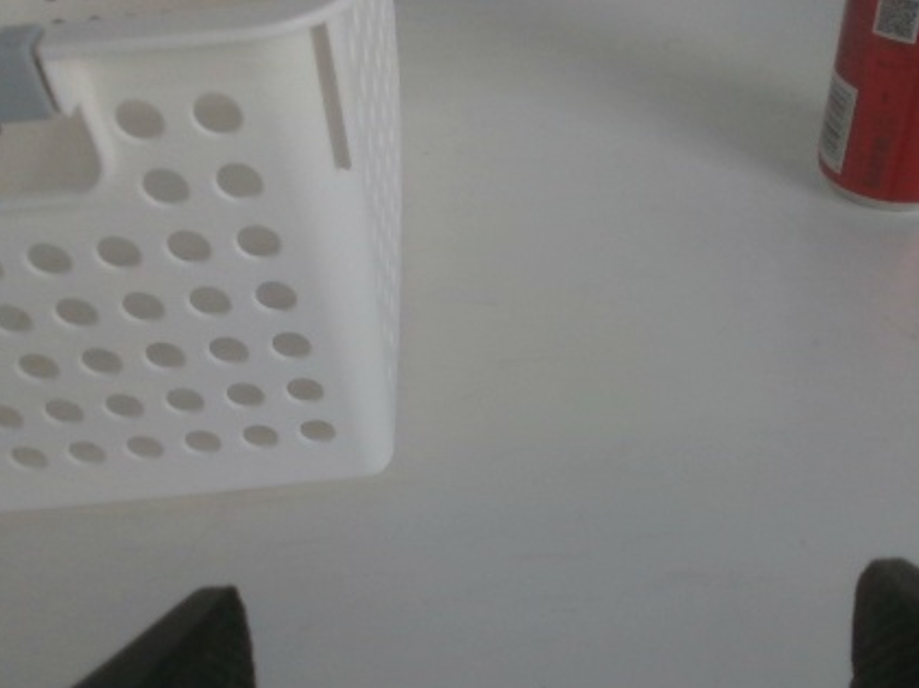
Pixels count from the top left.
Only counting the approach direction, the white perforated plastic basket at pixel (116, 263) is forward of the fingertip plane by 12.7 cm.
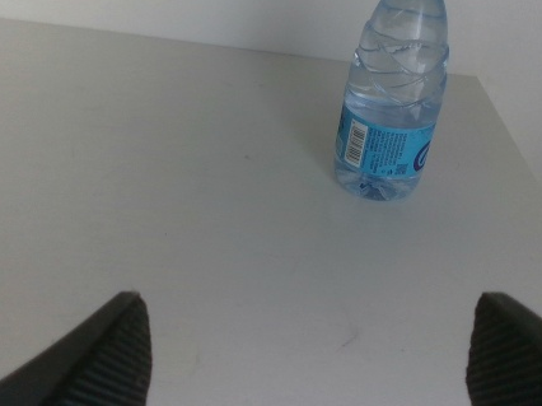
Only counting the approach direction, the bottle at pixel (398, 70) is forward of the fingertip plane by 26.2 cm.
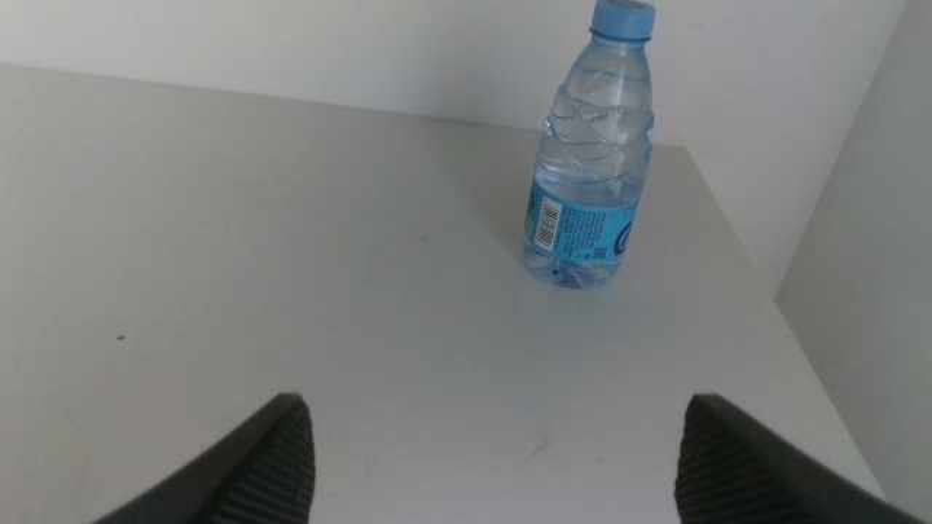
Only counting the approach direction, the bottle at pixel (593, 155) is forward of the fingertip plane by 26.5 cm.
